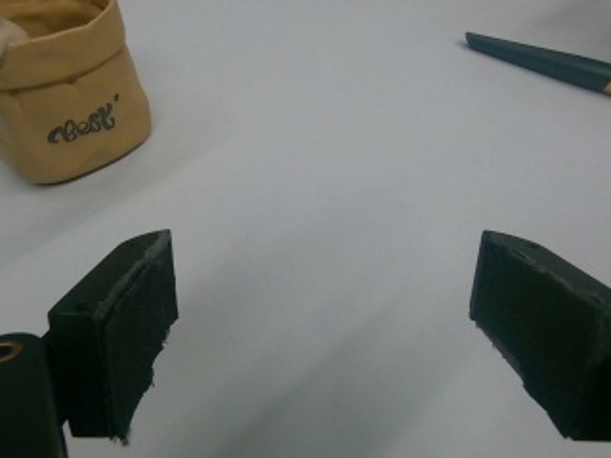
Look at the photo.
From the viewpoint of this photo, the spot at pixel column 14, row 258 is 19.3cm away.
Measured in 3D, the distance from the brush at pixel column 585, row 71 to the spot at pixel column 424, row 27 is 11.4cm.
The vector from the spot at pixel column 81, row 140 to the spot at pixel column 168, row 399 has a length of 13.4cm.
